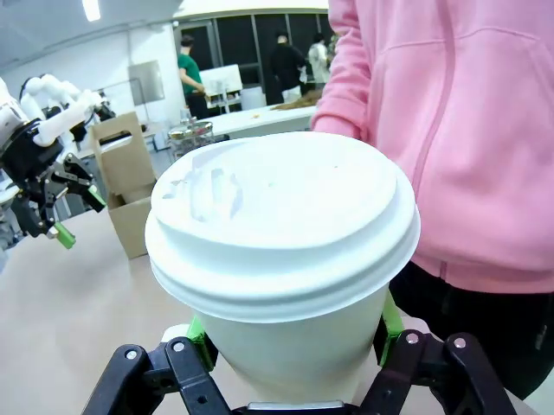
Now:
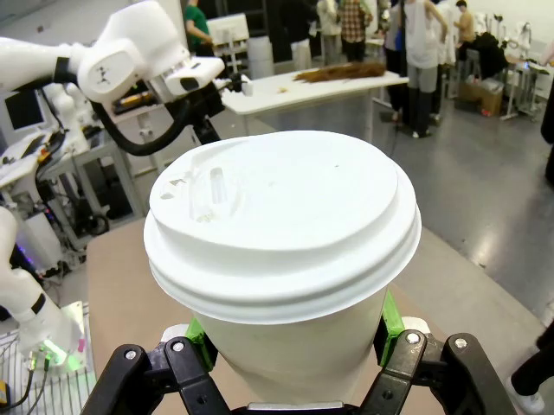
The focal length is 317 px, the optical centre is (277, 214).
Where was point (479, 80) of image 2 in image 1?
hidden
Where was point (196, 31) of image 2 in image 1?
[188, 79]
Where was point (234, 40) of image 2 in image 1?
[227, 91]
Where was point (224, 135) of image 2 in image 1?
hidden
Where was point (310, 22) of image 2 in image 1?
[300, 68]
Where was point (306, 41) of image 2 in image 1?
[297, 88]
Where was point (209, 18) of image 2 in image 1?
[203, 69]
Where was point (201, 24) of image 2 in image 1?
[193, 73]
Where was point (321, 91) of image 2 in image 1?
[296, 114]
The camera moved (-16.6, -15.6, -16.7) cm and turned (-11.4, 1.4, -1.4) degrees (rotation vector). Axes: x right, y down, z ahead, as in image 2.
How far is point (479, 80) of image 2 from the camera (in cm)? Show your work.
In image 1: hidden, so can't triangulate
Depth by eye ≈ 336.9 cm
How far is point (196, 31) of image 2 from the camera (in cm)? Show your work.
In image 1: (188, 79)
Lens distortion: too large to triangulate
Depth by eye ≈ 358.0 cm
